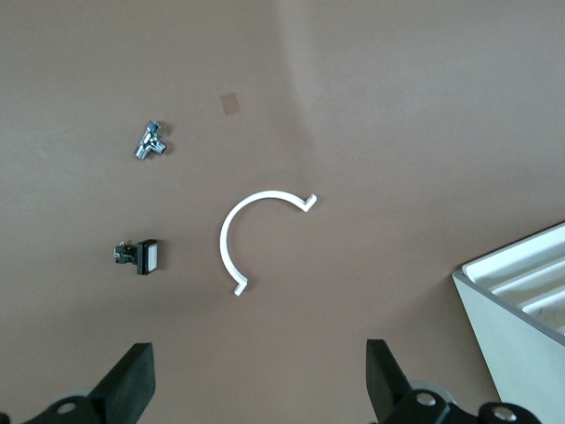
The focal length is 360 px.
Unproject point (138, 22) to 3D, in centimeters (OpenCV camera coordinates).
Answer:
(-21.1, -27.8, 52.6)

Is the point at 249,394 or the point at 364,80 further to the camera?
the point at 249,394

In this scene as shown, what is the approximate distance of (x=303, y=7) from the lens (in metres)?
0.530

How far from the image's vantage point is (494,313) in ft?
1.556

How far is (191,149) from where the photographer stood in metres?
0.555

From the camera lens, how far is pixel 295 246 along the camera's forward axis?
581 millimetres

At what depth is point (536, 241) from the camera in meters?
0.571

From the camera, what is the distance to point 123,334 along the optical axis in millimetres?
593

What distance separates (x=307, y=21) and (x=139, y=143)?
309 mm

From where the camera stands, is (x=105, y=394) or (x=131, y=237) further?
(x=131, y=237)

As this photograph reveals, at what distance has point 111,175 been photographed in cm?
55.7

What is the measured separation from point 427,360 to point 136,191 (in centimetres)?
56.0

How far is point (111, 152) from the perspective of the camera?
0.552m

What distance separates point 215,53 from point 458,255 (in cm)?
50.1

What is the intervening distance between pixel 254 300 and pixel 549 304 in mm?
451

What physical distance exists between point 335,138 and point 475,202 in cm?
25.2

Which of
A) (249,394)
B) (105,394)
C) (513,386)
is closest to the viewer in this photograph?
(105,394)

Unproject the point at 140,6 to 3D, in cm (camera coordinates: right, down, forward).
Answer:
(-20.7, -30.1, 52.3)

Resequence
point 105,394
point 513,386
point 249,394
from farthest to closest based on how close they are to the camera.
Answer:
1. point 249,394
2. point 513,386
3. point 105,394

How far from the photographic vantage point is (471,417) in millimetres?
102

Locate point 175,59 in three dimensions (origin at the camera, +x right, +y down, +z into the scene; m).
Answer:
(-0.160, -0.228, 0.535)

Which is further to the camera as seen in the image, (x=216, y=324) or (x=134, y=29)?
(x=216, y=324)

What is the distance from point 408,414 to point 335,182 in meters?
0.484
